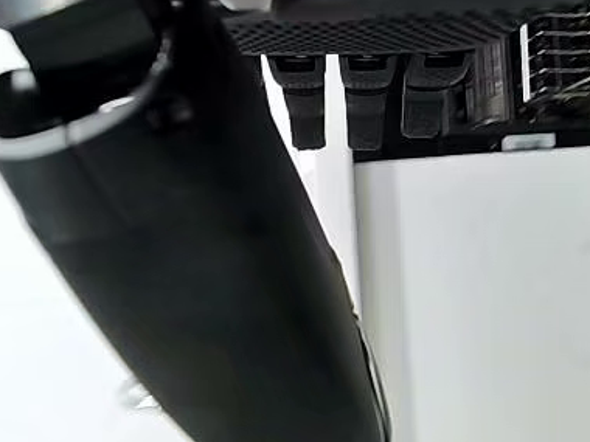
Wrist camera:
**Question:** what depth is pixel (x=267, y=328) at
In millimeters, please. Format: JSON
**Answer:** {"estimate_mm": 64}

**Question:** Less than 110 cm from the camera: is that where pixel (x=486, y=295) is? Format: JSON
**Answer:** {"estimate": true}

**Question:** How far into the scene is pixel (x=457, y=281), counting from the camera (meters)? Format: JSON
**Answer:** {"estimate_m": 0.496}

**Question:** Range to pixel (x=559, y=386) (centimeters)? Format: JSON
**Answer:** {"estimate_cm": 49.7}

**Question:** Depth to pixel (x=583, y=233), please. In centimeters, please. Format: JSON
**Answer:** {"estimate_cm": 49.6}

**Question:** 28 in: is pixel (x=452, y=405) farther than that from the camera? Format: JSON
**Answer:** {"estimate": false}

